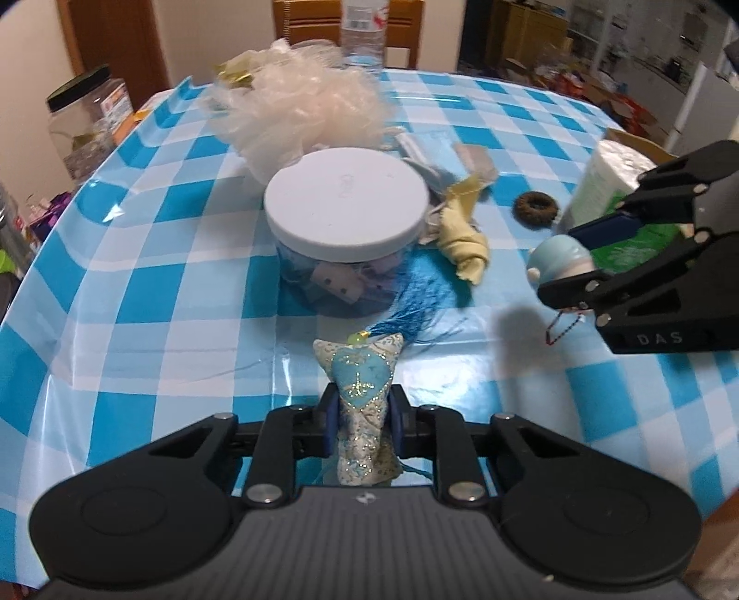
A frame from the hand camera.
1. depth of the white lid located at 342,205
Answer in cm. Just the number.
18.8
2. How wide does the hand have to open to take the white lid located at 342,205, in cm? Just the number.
9.4
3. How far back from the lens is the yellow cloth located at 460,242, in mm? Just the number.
240
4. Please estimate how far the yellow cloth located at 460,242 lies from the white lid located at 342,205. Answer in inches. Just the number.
3.8
